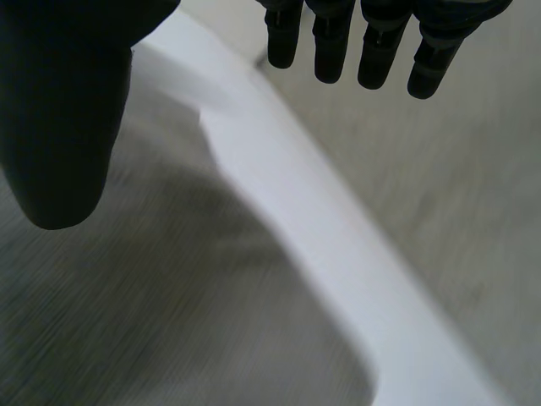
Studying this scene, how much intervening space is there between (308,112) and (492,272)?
526 millimetres

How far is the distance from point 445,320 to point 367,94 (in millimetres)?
497

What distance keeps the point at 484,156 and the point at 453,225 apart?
0.14 m

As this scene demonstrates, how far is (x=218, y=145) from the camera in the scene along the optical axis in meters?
0.40

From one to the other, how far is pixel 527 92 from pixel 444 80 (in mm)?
141

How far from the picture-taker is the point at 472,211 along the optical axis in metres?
0.61

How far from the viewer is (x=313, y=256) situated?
38.6cm

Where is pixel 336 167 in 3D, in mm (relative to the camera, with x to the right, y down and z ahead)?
(160, -78, 780)

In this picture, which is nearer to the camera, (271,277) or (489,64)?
(271,277)

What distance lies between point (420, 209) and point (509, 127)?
0.21m

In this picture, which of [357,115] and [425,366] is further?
[357,115]

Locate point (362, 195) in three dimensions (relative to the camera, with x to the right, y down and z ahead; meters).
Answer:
(0.209, -0.010, 0.737)

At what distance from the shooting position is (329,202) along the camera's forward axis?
0.58 m

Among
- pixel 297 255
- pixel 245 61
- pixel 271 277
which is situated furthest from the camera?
pixel 245 61

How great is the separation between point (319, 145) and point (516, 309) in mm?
503

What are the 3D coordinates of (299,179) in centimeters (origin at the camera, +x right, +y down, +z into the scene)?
(5.2, -3.3, 53.9)

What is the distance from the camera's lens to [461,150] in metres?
0.63

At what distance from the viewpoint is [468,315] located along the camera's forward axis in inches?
23.41

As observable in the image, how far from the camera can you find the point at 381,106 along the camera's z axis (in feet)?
2.41

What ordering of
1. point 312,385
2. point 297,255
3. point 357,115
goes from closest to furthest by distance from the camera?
point 312,385, point 297,255, point 357,115

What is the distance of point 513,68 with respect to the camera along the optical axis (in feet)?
1.97

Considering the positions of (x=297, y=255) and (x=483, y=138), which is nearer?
(x=297, y=255)

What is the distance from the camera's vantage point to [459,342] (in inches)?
23.54
